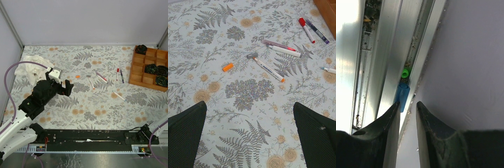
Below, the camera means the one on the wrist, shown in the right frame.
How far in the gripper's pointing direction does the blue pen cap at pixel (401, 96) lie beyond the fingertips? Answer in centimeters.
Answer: 0.7
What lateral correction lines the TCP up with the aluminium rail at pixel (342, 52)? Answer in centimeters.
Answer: left: 3.8
